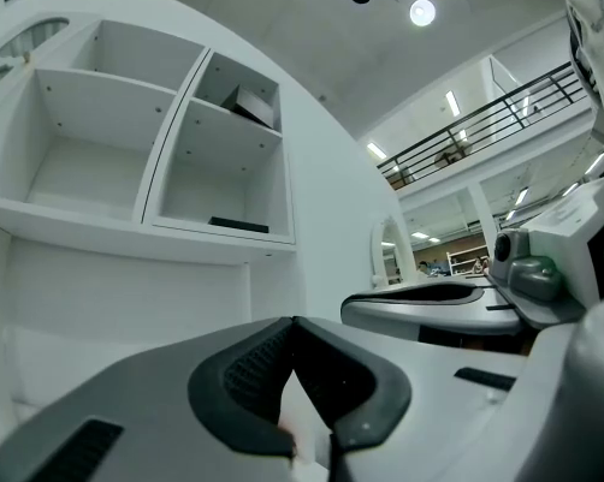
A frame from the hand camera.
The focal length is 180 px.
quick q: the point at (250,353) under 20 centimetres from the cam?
Yes
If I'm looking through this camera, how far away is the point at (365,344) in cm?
The camera is 7.3 centimetres from the point at (365,344).
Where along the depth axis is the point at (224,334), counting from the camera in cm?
About 7.7 centimetres.
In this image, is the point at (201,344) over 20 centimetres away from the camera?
No
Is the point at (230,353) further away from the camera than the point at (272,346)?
No
